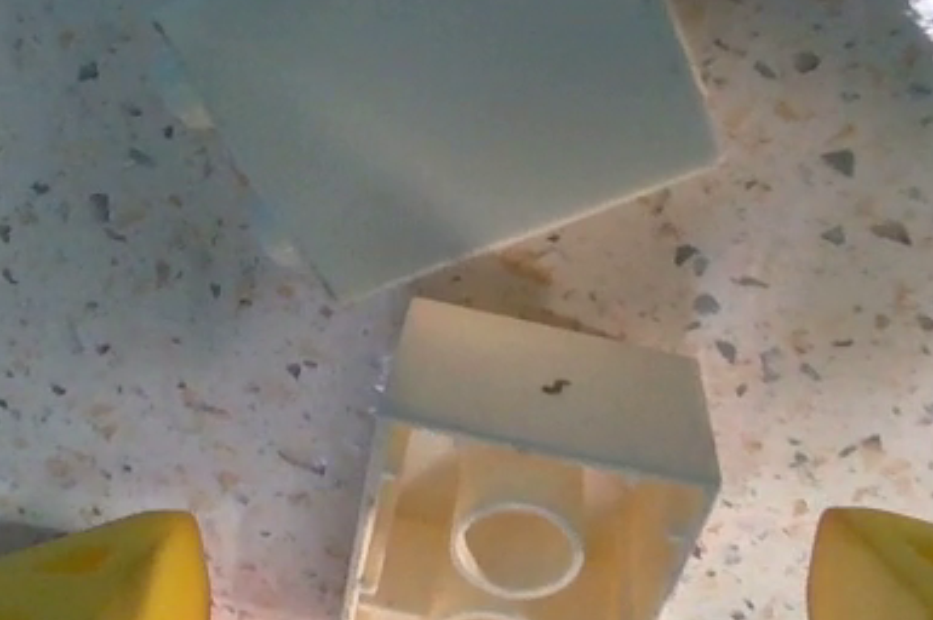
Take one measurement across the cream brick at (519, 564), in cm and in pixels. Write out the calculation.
Actual span ≈ 3.1 cm
Edges: (360, 536), (670, 592)
Apparent span = √((670 − 360)² + (592 − 536)²) = 315 px
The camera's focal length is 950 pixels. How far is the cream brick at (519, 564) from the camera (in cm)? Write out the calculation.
Distance = focal length × actual span / apparent span = 950 × 3.1 / 315 = 9.3 cm
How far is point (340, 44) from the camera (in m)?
0.077
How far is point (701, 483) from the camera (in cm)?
8.6
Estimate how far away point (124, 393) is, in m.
0.116
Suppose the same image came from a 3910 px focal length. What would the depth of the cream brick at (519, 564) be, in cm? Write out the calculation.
Distance = focal length × actual span / apparent span = 3910 × 3.1 / 315 = 38.5 cm
